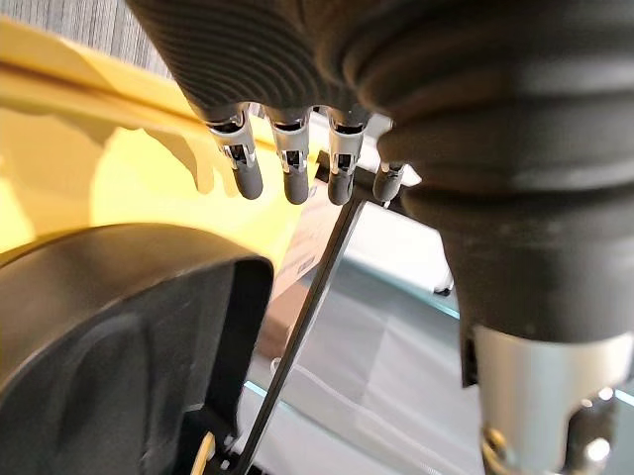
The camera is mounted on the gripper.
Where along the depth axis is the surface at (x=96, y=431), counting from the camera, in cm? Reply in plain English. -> From where the picture was taken, the surface at (x=96, y=431) is about 14.7 cm away.
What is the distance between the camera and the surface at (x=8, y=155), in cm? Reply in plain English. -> From the viewpoint of this photo, the surface at (x=8, y=155) is 8.0 cm away.
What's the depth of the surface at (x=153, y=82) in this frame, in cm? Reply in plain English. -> The depth of the surface at (x=153, y=82) is 10.8 cm.
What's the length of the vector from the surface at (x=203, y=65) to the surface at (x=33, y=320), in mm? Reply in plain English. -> In the real scene, the surface at (x=203, y=65) and the surface at (x=33, y=320) are separated by 79 mm, point to point.
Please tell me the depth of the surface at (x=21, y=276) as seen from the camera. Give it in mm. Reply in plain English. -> From the lens, the surface at (x=21, y=276) is about 86 mm away.
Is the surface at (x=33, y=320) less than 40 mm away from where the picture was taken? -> no
